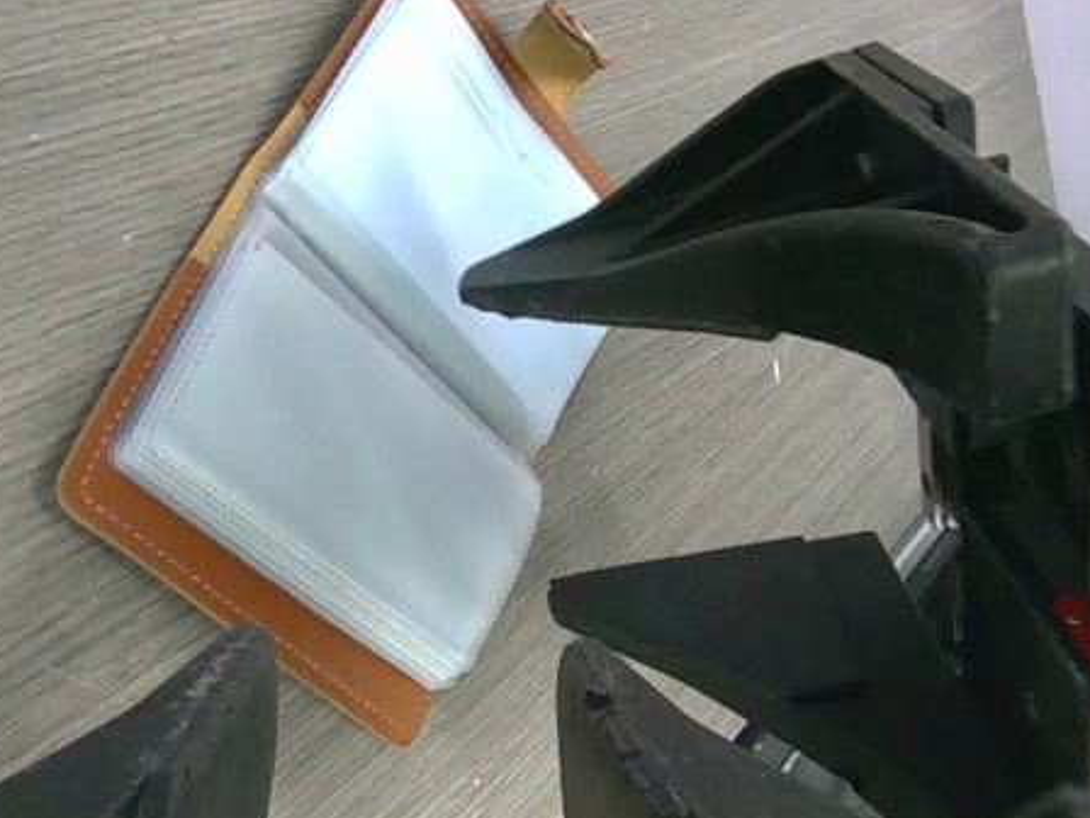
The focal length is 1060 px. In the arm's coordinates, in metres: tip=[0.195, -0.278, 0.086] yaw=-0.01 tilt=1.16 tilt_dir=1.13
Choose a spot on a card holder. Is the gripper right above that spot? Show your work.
Card holder: pixel (298, 439)
Where the gripper would land: (156, 654)
Error right in the image ≈ 0.021 m
Error up in the image ≈ 0.042 m
Image right, in the arm's axes = (cos(yaw), sin(yaw)) = (cos(-0.01), sin(-0.01)) = (1.000, -0.010)
Image up, in the arm's axes = (-sin(yaw), cos(yaw)) = (0.010, 1.000)
Move = error right × image right + error up × image up = 0.021 × (1.000, -0.010) + 0.042 × (0.010, 1.000) = (0.021, 0.042) m
Goal = tip + move = (0.195, -0.278) + (0.021, 0.042) = (0.216, -0.236) m
Distance to move = √(0.021² + 0.042²) = 0.047 m
Lined up (within 0.02 m)? 0.047 ≥ 0.02, so no
